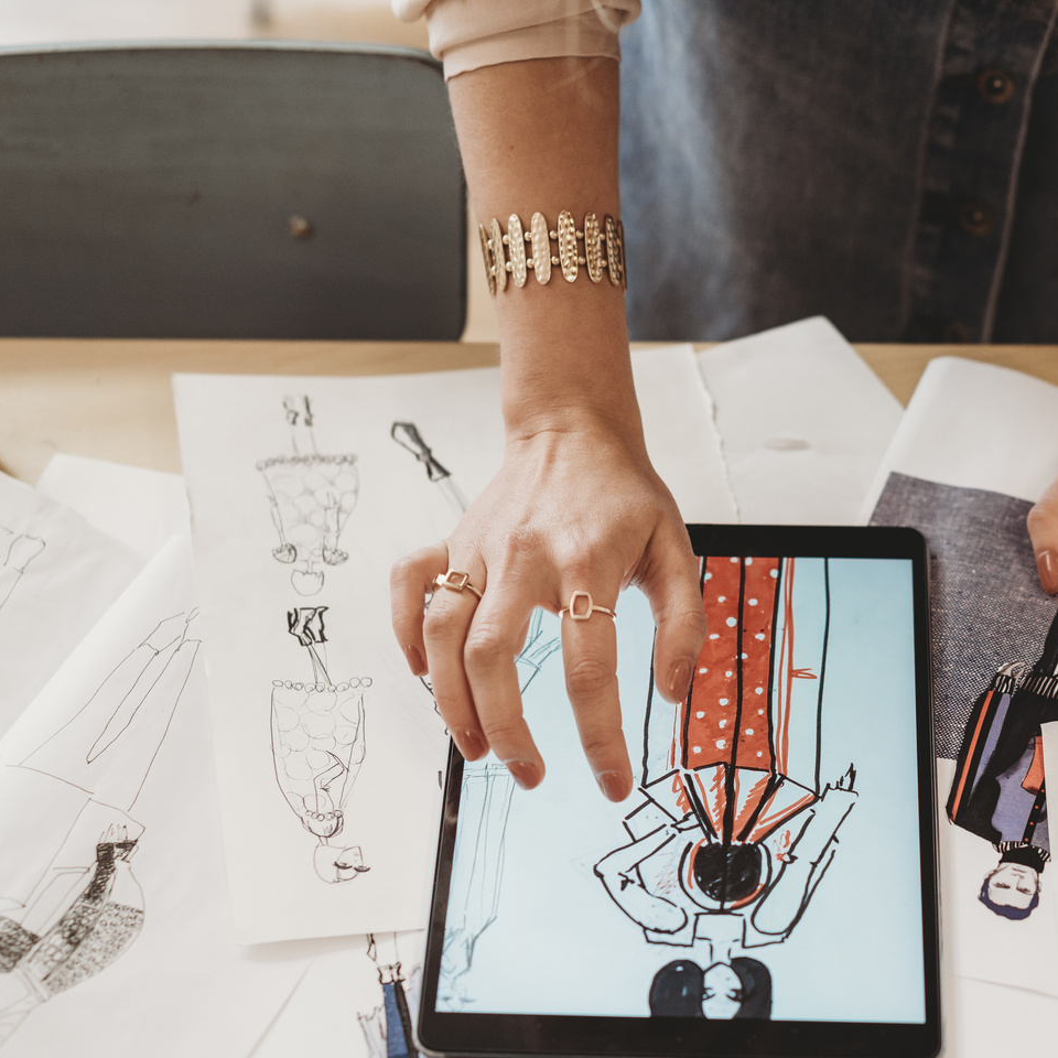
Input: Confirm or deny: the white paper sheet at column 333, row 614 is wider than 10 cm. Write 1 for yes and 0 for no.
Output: 1
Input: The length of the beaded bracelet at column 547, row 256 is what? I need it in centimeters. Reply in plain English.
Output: The actual length of the beaded bracelet at column 547, row 256 is close to 5.8 cm.
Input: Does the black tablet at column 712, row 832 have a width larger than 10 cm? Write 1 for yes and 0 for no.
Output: 1
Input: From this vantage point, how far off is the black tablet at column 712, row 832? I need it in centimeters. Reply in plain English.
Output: The estimated depth of the black tablet at column 712, row 832 from the camera is 46.4 cm.
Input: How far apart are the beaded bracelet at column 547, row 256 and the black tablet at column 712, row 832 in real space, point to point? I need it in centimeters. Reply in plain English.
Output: Going straight from the beaded bracelet at column 547, row 256 to the black tablet at column 712, row 832 covers 23.5 cm.
